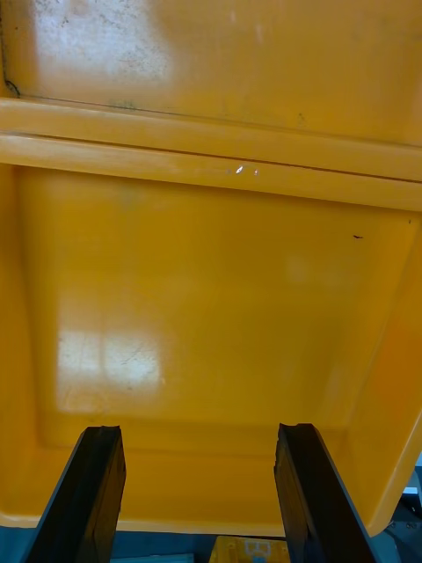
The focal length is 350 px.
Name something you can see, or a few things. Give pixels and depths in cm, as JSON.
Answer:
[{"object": "yellow bin", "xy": [211, 289], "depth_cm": 28.0}]

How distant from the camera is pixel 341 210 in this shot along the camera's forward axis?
25.8 centimetres

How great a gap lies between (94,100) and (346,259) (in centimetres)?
21.8

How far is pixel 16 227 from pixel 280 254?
20.0cm

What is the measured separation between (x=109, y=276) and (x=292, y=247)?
145 millimetres

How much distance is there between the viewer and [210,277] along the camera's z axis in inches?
10.87

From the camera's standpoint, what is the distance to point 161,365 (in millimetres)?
307

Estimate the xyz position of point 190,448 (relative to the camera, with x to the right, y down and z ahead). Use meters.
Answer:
(-0.012, 0.176, 0.346)

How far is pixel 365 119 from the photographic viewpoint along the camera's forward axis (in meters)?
0.23

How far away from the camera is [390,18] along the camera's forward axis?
0.700 ft

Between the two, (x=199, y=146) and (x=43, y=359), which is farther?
(x=43, y=359)

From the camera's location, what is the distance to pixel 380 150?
0.18 m

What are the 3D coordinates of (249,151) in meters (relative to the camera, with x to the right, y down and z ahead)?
(0.024, -0.063, 0.180)

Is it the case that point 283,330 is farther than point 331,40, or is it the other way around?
point 283,330

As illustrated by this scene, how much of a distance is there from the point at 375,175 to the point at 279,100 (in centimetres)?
8.7

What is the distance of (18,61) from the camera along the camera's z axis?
21.7 centimetres

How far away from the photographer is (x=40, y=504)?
30.3 centimetres

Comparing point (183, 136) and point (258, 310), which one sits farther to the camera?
point (258, 310)
